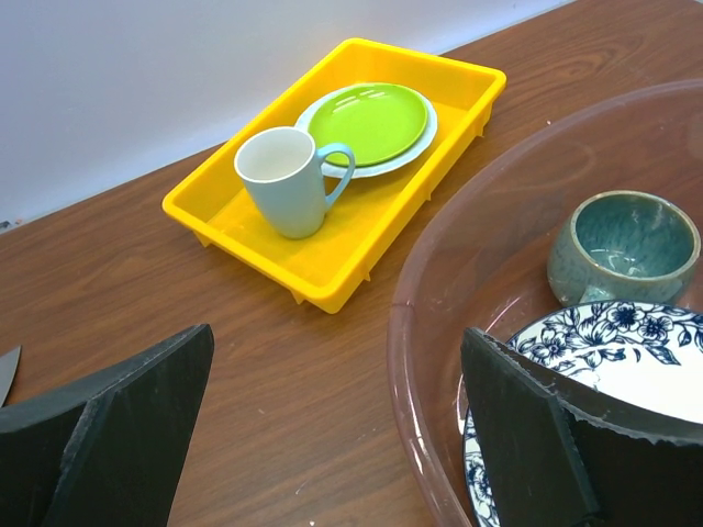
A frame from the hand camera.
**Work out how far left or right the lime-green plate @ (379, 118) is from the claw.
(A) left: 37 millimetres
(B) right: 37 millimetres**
(B)

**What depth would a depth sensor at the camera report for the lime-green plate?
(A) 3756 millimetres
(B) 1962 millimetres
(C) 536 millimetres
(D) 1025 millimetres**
(C)

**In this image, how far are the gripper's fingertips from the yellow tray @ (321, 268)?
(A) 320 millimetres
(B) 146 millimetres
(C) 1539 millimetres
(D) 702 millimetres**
(A)

